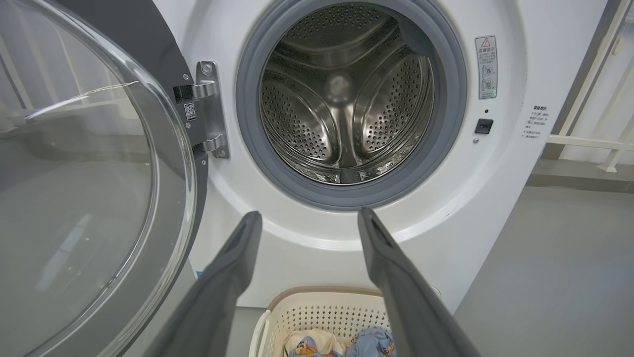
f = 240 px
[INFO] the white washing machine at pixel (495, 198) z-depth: 38.5 cm
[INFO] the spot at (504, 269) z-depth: 69.5 cm
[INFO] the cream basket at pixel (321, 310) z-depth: 48.1 cm
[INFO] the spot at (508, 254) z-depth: 75.0 cm
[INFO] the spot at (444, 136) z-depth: 35.8 cm
